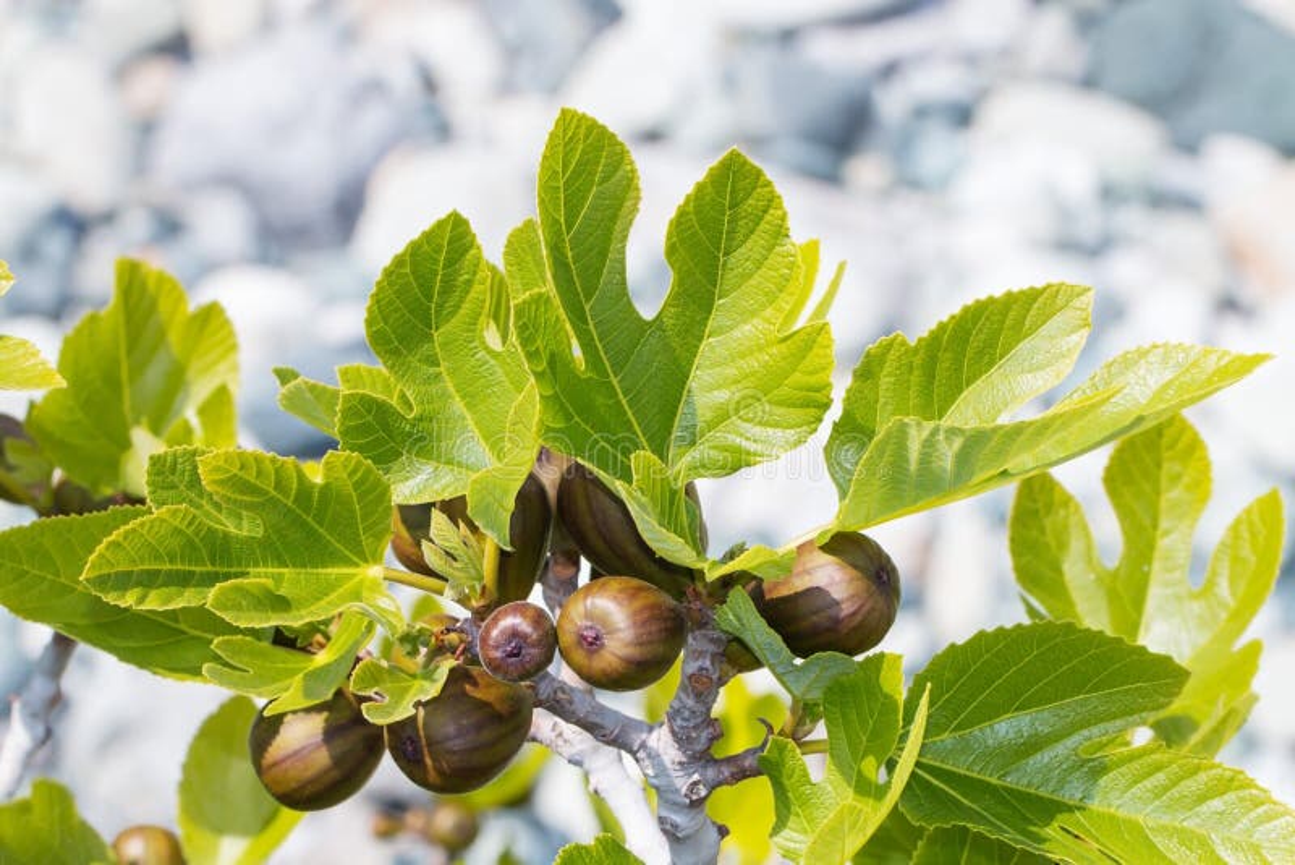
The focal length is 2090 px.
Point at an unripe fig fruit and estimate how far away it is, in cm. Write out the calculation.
Position in the image: (509, 559)
Opposite edges: (392, 535), (547, 543)
Size in pixels = sqrt((547 - 392)^2 + (543 - 535)^2) = 155 px
Real size ≈ 3.6 cm
Distance from the camera = focal length * real size / size in pixels = 2090 * 3.6 / 155 = 48.5 cm
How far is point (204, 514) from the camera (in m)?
0.447
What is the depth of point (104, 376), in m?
0.583
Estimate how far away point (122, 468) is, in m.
0.582
